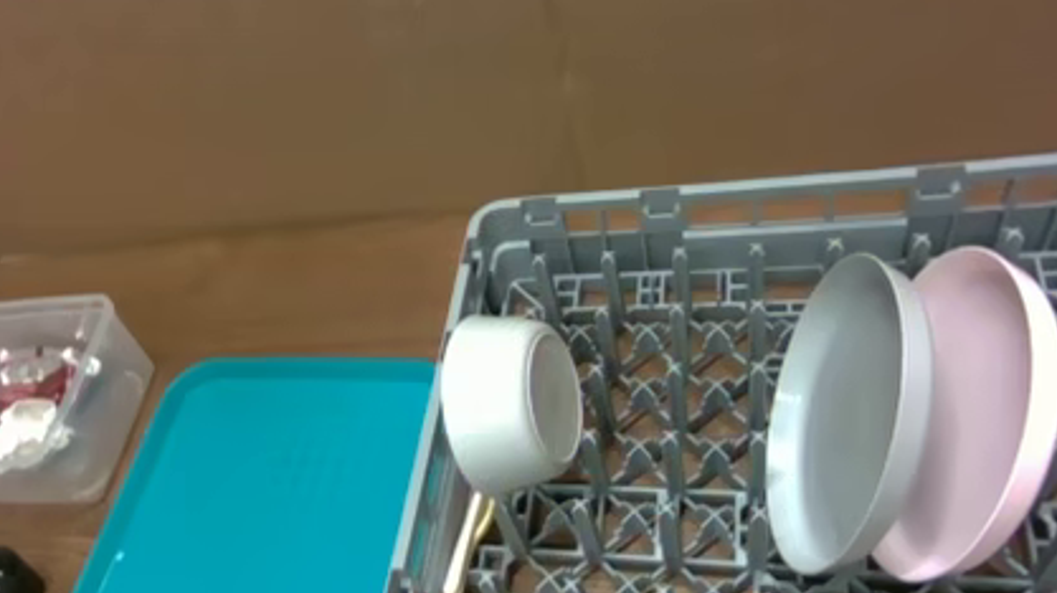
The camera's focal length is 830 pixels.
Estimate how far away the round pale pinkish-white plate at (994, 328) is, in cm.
41.1
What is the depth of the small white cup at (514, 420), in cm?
50.3
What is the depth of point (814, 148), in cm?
69.6
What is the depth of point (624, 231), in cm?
66.6
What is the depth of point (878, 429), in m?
0.446
